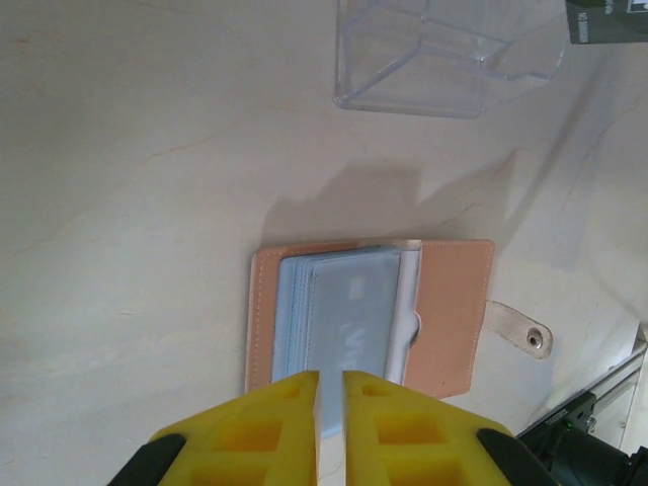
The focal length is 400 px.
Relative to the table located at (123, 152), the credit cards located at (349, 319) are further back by 60 mm.
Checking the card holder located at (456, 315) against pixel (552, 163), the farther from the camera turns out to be pixel (552, 163).
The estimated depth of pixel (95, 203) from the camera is 131 mm.
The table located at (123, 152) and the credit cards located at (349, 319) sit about 121 mm from each other.
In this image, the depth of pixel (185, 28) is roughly 135 mm.
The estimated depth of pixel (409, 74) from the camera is 200 mm.
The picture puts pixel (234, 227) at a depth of 163 mm.
